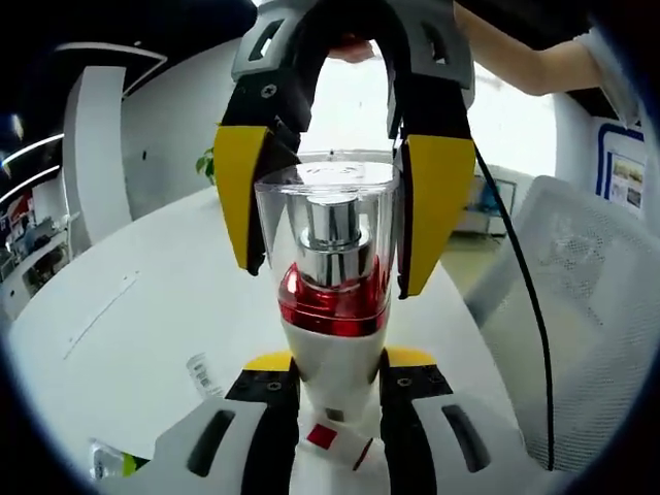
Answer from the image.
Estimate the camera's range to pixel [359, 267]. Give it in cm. 6.0cm.
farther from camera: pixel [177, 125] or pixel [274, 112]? Pixel [177, 125].
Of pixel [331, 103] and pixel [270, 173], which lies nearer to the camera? Pixel [270, 173].
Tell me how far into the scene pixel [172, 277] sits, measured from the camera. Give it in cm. 31.3cm.
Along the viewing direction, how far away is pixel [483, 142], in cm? 188.8cm.
